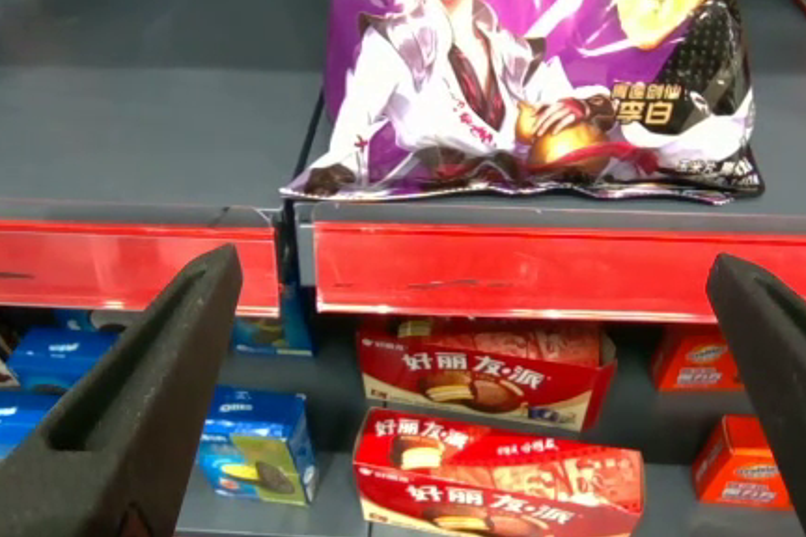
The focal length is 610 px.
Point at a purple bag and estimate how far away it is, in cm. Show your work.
Pixel: (536, 69)
Opposite edges: (327, 77), (747, 77)
Span in the image = 747 - 327 = 420 px
Actual span: about 15.4 cm
Distance from the camera = focal length * actual span / span in the image = 610 * 15.4 / 420 = 22.4 cm
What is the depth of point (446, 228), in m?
0.244
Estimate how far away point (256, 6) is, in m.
0.380
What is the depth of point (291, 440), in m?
0.484
